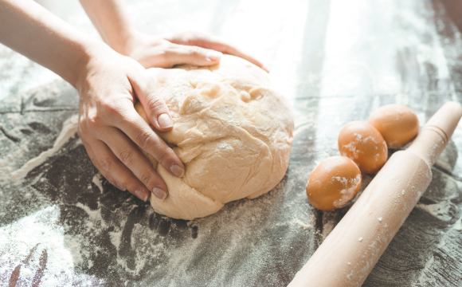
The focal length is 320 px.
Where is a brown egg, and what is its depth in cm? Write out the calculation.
Location: (334, 183)
Opposite edges: (312, 204), (355, 163)
Apparent size = √((355 - 312)² + (204 - 163)²) = 59 px
Actual size ≈ 5.7 cm
Depth = focal length · actual size / apparent size = 320 · 5.7 / 59 = 30.9 cm
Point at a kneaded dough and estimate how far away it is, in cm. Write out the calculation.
Location: (221, 136)
Opposite edges: (202, 216), (239, 58)
Apparent size = √((239 - 202)² + (216 - 58)²) = 162 px
Actual size ≈ 15.6 cm
Depth = focal length · actual size / apparent size = 320 · 15.6 / 162 = 30.8 cm
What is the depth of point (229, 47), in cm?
38.0
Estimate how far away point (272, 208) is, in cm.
33.9
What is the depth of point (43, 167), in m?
0.372
